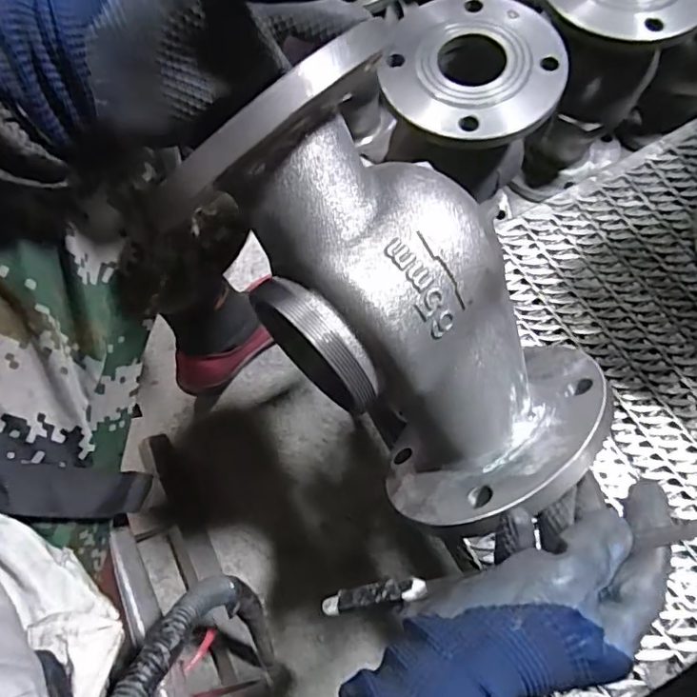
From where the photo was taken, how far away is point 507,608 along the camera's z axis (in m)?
0.237

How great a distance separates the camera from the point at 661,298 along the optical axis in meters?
0.510

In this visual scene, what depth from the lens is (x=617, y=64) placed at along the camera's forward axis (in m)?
0.566

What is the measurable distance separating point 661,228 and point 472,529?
0.378 m

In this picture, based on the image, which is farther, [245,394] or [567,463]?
[245,394]

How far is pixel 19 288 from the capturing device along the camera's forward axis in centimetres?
29.6

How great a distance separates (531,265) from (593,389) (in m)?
0.204

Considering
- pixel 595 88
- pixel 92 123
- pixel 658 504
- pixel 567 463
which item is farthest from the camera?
pixel 595 88

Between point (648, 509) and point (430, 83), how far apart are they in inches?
16.07

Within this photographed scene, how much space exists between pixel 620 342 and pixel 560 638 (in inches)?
13.21

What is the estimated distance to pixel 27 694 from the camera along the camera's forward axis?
19.6 cm

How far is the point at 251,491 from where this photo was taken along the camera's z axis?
0.663m

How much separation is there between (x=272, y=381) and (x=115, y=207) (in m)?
0.417

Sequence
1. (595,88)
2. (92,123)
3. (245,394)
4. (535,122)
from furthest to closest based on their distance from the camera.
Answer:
(245,394)
(595,88)
(535,122)
(92,123)

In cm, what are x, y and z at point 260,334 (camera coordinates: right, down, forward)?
(-10.5, -1.6, 65.1)

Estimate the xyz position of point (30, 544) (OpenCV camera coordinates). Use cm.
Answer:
(-17.3, 10.7, 29.9)

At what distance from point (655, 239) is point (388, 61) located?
0.311 m

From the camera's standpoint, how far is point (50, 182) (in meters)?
0.259

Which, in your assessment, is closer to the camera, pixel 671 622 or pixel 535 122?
pixel 671 622

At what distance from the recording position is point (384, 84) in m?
0.520

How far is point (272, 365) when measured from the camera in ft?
2.387

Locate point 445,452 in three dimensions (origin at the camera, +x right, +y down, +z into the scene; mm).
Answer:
(67, 73, 382)

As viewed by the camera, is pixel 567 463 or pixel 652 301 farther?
pixel 652 301
